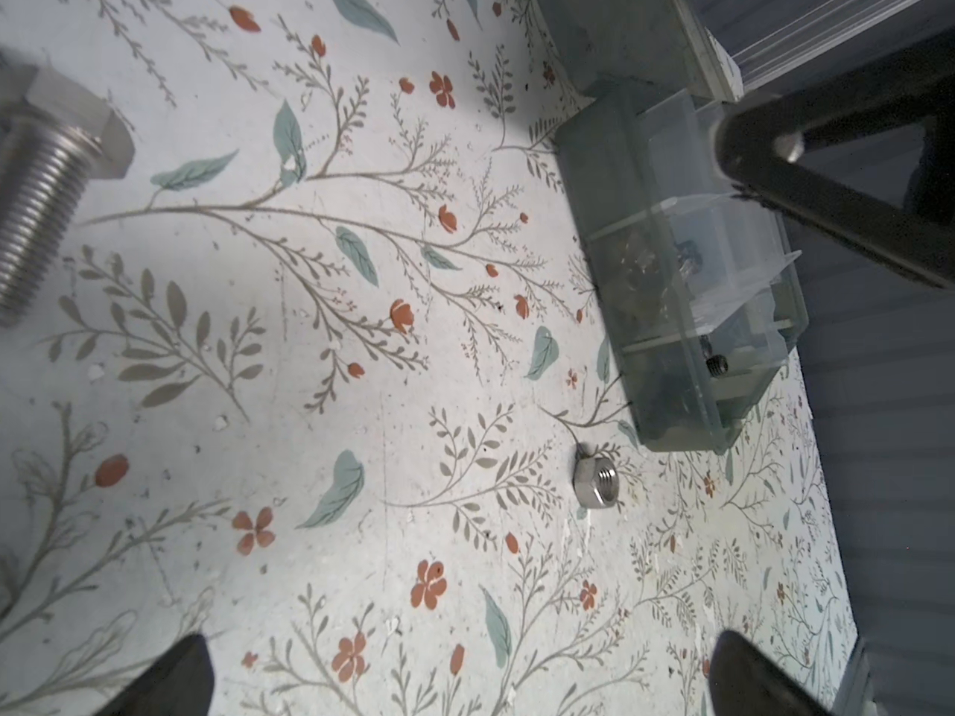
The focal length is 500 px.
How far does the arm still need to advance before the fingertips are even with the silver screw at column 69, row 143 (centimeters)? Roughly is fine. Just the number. 6
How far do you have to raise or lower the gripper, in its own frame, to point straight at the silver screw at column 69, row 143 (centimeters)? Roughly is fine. up: 8
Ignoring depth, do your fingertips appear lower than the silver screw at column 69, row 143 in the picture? yes
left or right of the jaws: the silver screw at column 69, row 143 left
